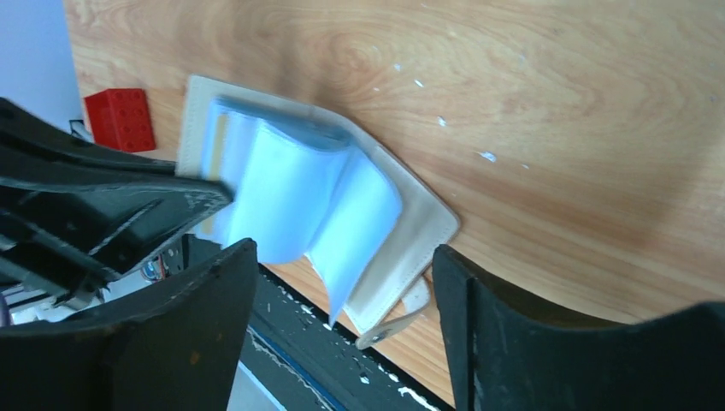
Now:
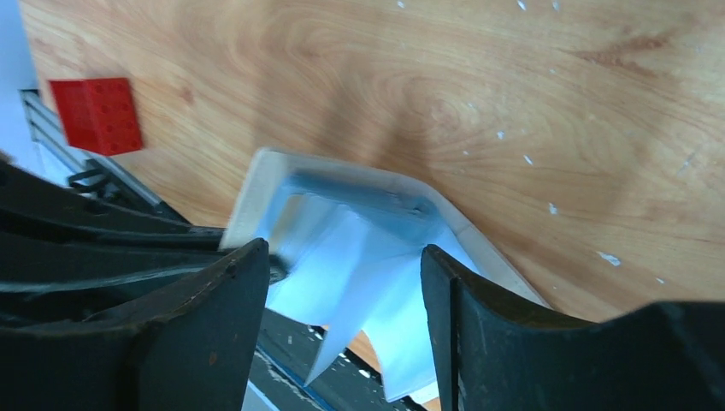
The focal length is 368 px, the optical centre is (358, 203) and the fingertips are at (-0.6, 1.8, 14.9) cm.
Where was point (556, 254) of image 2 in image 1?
[448, 162]
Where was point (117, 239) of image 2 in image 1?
[93, 163]
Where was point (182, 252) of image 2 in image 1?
[143, 174]
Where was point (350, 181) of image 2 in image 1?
[274, 110]
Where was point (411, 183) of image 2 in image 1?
[327, 114]
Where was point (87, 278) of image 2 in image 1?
[65, 184]
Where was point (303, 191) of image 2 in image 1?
[227, 110]
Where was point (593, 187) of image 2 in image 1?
[466, 95]
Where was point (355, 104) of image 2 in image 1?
[298, 68]
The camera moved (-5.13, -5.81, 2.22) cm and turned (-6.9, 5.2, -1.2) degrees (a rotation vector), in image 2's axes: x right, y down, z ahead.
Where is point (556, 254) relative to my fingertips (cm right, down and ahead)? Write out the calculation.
In image 1: (448, 162)
Lens distortion: small
With the camera's turn undone = (448, 162) rotated by (6.9, -5.2, 1.2) degrees = (416, 119)
Disparity in x = 416 - 556 = -140 px
Pixels from centre = 416 - 358 = 58 px
Depth = (focal length * move right - pixels from centre * move ahead) / disparity = (368 * (-5.13) - 58 * 2.22) / (-140) = (-1887.84 - 128.76) / (-140) = -2016.6 / (-140) = 14.4 cm
Right of the camera = (x - centre x) * depth / focal length = (556 - 358) * 14.4 / 368 = 7.7 cm
Down from the camera = (y - centre y) * depth / focal length = (254 - 203) * 14.4 / 368 = 2.0 cm
Offset = (right, down, depth) - fingertips = (7.7, 2.0, 14.4) - (-0.6, 1.8, 14.9) = (8.3, 0.2, -0.5) cm
Between the fingers? no
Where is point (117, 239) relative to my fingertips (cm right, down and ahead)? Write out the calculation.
In image 1: (93, 163)
Lens distortion: small
With the camera's turn undone = (93, 163) rotated by (6.9, -5.2, 1.2) degrees = (33, 106)
Disparity in y = 106 - 239 = -133 px
Pixels from centre = 106 - 203 = -97 px
Depth = (focal length * move down - pixels from centre * move ahead) / disparity = (368 * (-5.81) - (-97) * 2.22) / (-133) = (-2138.08 - (-215.34)) / (-133) = -1922.74 / (-133) = 14.5 cm
Right of the camera = (x - centre x) * depth / focal length = (117 - 358) * 14.5 / 368 = -9.5 cm
Down from the camera = (y - centre y) * depth / focal length = (239 - 203) * 14.5 / 368 = 1.4 cm
Offset = (right, down, depth) - fingertips = (-9.5, 1.4, 14.5) - (-0.6, 1.8, 14.9) = (-8.9, -0.4, -0.4) cm
Between the fingers? no
